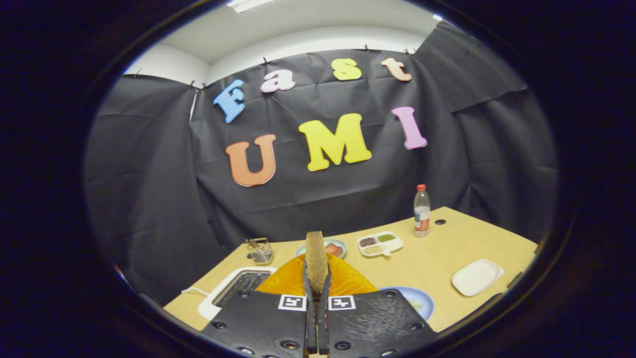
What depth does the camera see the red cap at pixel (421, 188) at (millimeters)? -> 495
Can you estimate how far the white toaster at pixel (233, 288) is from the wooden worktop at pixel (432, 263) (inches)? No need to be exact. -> 20
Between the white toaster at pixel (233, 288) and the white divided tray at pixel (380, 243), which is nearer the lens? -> white toaster
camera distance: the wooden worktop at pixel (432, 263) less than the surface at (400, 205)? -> yes
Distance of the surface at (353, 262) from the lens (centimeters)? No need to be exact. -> 47
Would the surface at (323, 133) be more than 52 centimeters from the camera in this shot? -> yes
